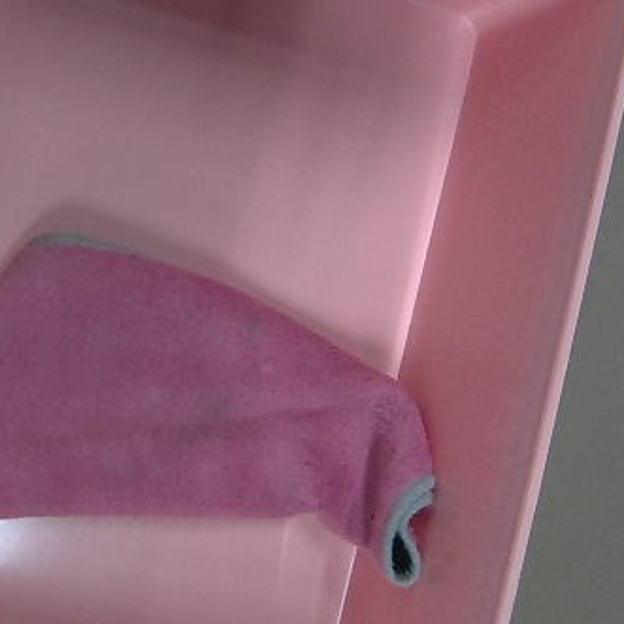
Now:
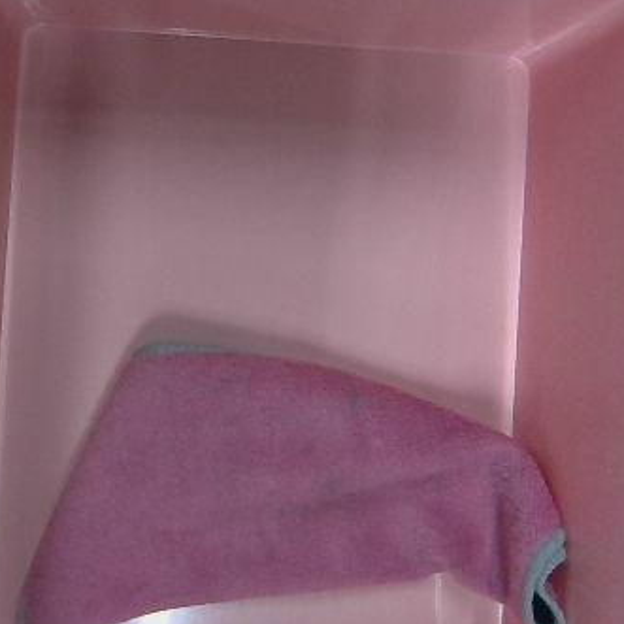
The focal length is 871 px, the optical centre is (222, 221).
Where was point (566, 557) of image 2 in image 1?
[433, 502]
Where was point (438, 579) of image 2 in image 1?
[296, 524]
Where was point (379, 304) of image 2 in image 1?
[292, 236]
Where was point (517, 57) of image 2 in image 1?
[469, 17]
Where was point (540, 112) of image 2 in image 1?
[481, 75]
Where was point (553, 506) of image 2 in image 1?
[430, 456]
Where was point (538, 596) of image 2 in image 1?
[399, 536]
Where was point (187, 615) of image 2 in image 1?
[32, 529]
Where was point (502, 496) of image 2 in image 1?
[381, 442]
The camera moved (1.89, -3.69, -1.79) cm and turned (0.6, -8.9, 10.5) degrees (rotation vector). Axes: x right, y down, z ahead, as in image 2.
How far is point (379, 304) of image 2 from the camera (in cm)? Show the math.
In image 1: (292, 236)
Lens distortion: small
With the camera's turn undone = (292, 236) rotated by (-0.6, 8.9, -10.5) degrees = (433, 220)
Shift in y = 220 - 304 = -84 px
Pixels from centre = 220 - 221 = -1 px
Depth = (focal length * move down - pixels from centre * move ahead) / shift = (871 * (-3.69) - (-1) * (-1.79)) / (-84) = (-3213.99 - 1.79) / (-84) = -3215.78 / (-84) = 38.3 cm
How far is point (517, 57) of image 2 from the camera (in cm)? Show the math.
In image 1: (469, 17)
Lens distortion: small
With the camera's turn undone = (469, 17) rotated by (-0.6, 8.9, -10.5) degrees = (578, -41)
Shift in y = -41 - 57 = -98 px
Pixels from centre = -41 - 221 = -262 px
Depth = (focal length * move down - pixels from centre * move ahead) / shift = (871 * (-3.69) - (-262) * (-1.79)) / (-98) = (-3213.99 - 468.98) / (-98) = -3682.97 / (-98) = 37.6 cm
